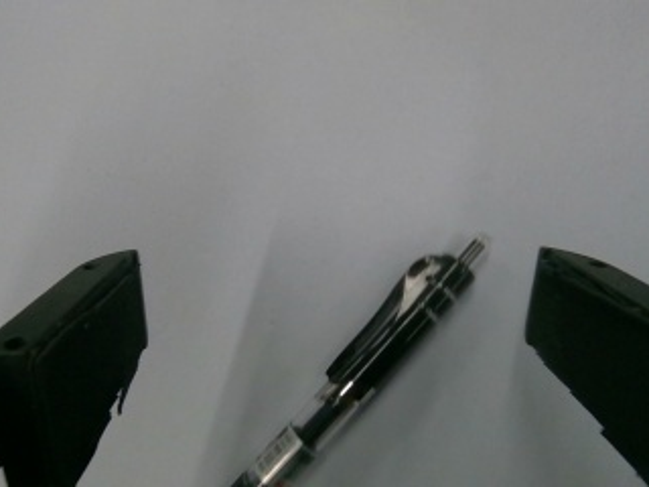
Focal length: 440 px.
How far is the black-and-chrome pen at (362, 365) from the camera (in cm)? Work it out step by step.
Actual size ≈ 1.4 cm
Edge pixels: (344, 350), (383, 383)
Size in pixels = √((383 - 344)² + (383 - 350)²) = 51 px
Depth = focal length × actual size / size in pixels = 440 × 1.4 / 51 = 12.1 cm
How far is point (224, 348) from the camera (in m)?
0.144
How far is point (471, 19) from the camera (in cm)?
15.1
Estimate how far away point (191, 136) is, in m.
0.164
